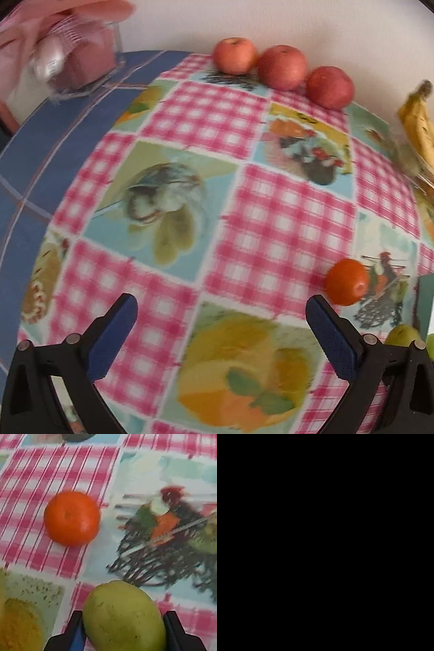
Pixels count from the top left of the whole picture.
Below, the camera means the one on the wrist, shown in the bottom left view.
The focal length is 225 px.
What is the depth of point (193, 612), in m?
0.133
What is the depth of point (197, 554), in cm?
14.7
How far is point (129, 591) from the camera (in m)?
0.107
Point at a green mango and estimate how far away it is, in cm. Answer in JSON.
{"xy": [125, 628], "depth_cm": 9.6}
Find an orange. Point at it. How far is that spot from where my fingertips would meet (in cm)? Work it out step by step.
Where the fingertips would meet: at (124, 621), depth ~ 12.9 cm
Orange: at (72, 517), depth ~ 13.5 cm
Forward = object depth - fingertip depth = 13.5 - 12.9 = 0.6 cm
Right of the fingertips ~ -3.2 cm
Down from the fingertips ~ -6.2 cm
Total distance = sqrt(forward**2 + right**2 + down**2) = sqrt(0.6**2 + (-3.2)**2 + (-6.2)**2) = 7.0 cm
